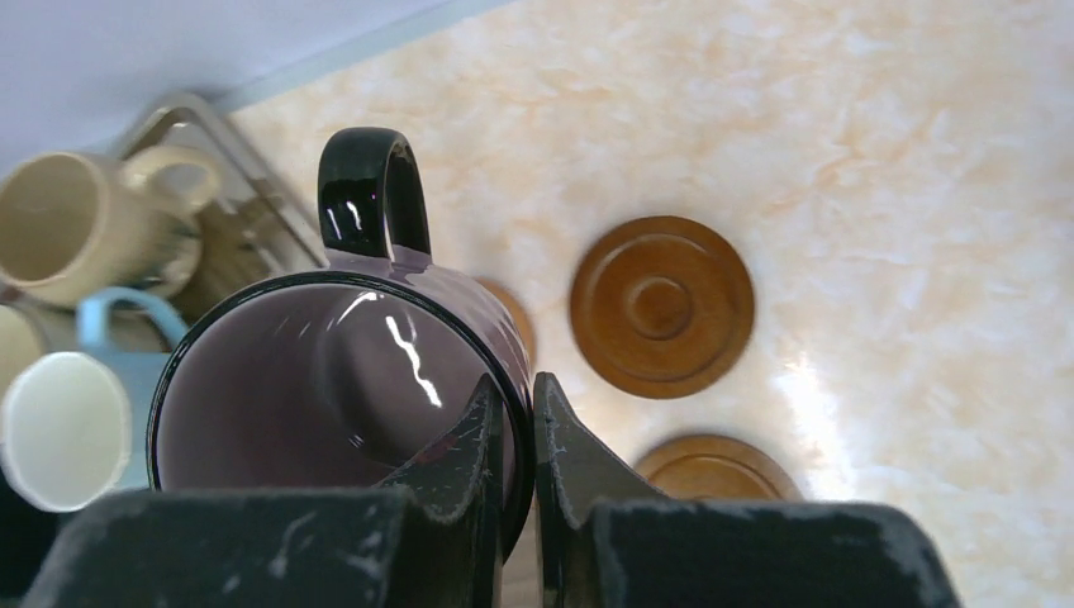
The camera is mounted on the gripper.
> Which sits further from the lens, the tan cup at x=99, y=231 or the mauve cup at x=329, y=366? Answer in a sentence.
I'd go with the tan cup.
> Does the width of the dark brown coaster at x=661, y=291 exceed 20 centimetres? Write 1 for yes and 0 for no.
0
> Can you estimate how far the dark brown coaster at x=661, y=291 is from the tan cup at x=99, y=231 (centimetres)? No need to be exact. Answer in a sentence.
My estimate is 33 centimetres.
